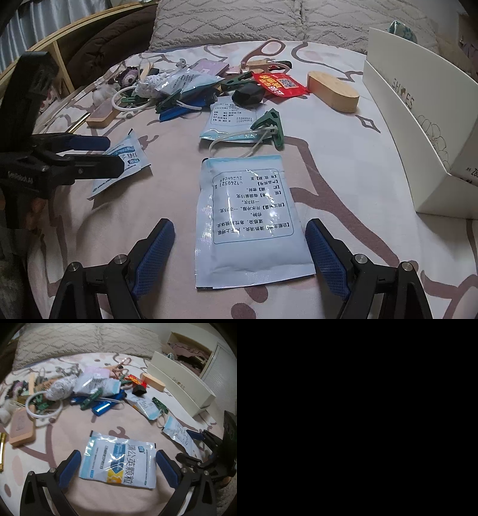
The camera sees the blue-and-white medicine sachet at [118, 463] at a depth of 10.9 cm.
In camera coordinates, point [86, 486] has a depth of 8.7 cm.
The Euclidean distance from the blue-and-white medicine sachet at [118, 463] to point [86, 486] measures 5.1 cm.
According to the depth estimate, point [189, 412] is 24.3 cm from the camera.
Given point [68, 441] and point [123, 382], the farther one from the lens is point [123, 382].
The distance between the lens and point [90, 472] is 9.9 cm.
